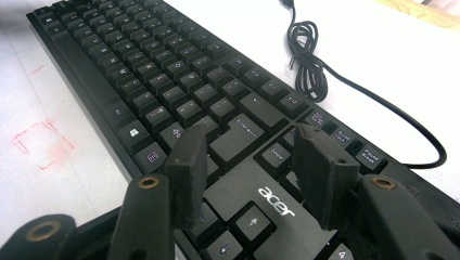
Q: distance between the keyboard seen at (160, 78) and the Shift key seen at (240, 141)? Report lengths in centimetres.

8.4 centimetres

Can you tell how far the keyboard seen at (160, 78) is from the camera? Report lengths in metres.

0.182 metres

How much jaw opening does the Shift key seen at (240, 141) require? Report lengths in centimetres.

1.9 centimetres

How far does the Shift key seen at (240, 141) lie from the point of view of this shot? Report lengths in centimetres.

14.8 centimetres

